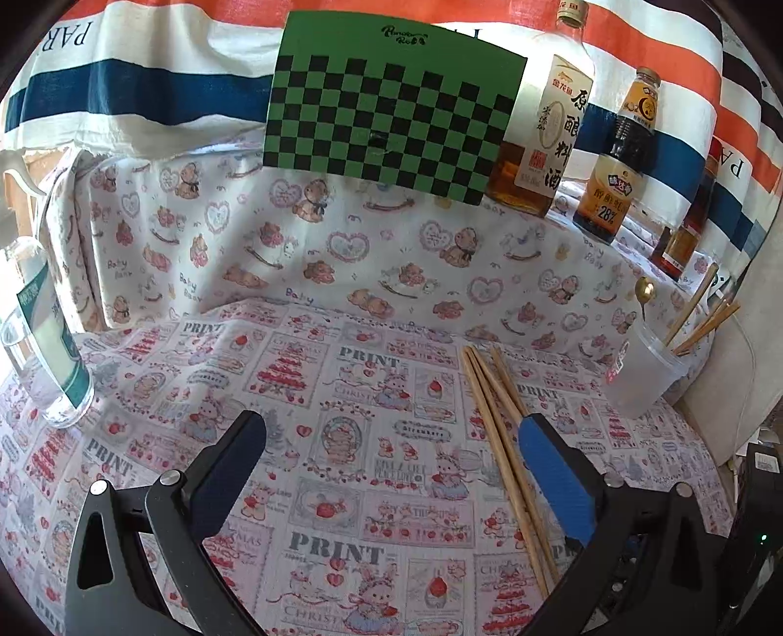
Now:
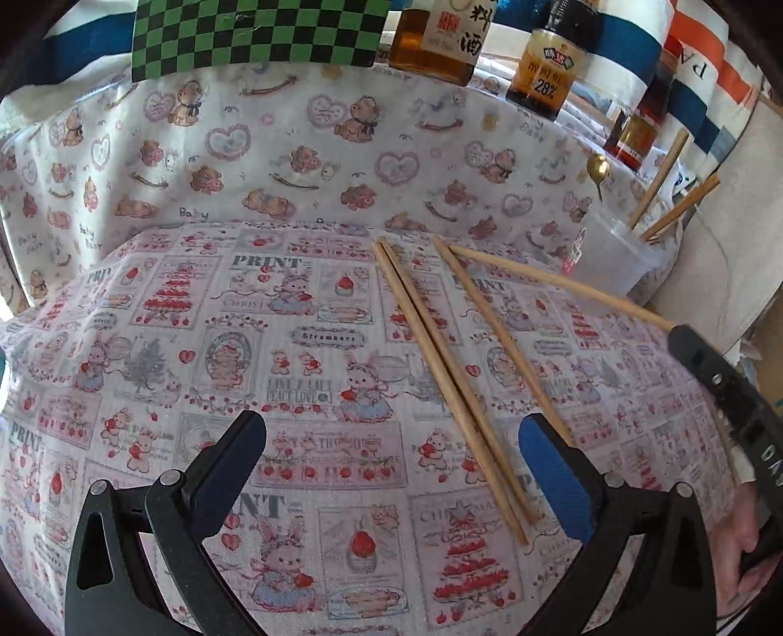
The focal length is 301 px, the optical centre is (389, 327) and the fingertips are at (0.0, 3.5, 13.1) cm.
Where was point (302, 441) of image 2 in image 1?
[401, 509]
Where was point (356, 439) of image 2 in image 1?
[441, 511]
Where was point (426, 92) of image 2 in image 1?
[515, 227]
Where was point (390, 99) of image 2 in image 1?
[487, 231]
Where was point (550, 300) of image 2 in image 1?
[593, 405]
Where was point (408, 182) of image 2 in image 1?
[491, 302]
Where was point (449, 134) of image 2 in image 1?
[528, 264]
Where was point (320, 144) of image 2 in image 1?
[426, 264]
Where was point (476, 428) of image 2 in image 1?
[525, 509]
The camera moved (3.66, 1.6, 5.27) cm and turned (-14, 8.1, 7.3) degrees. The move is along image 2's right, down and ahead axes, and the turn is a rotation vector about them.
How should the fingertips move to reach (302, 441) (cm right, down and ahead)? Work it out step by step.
Match in image 1: (401, 509)
Lens distortion: too large to triangulate
Depth ≈ 13.5 cm
Right of the camera ≈ -4.2 cm
Down from the camera ≈ 5.6 cm
Offset = (right, down, depth) − fingertips = (-4.2, 5.6, 13.5) − (0.0, 3.5, 13.1) = (-4.2, 2.1, 0.4) cm
Between the fingers? no
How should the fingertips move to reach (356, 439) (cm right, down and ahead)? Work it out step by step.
Match in image 1: (441, 511)
Lens distortion: too large to triangulate
Depth ≈ 14.2 cm
Right of the camera ≈ -1.7 cm
Down from the camera ≈ 5.6 cm
Offset = (right, down, depth) − fingertips = (-1.7, 5.6, 14.2) − (0.0, 3.5, 13.1) = (-1.7, 2.1, 1.1) cm
Between the fingers? no
